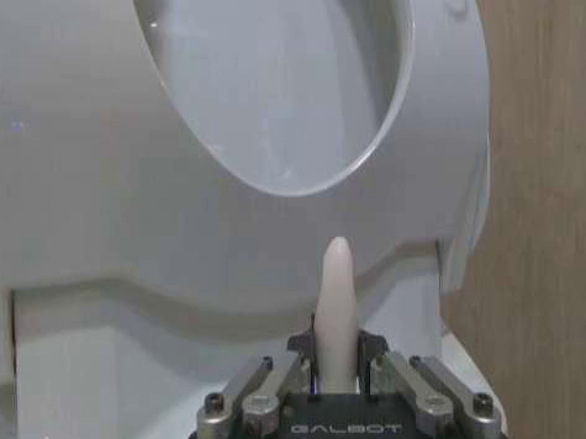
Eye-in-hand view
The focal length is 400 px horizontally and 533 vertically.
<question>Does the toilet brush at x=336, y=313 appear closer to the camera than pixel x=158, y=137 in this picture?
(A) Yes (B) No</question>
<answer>A</answer>
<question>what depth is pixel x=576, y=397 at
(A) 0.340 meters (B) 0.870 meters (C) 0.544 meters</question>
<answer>C</answer>
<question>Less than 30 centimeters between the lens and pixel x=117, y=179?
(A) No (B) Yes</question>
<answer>B</answer>
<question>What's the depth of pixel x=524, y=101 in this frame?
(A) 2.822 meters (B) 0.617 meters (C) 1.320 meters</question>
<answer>B</answer>
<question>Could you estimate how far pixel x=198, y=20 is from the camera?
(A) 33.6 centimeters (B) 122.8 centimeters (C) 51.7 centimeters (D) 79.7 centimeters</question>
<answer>A</answer>
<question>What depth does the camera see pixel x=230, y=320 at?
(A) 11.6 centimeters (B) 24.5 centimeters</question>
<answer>B</answer>
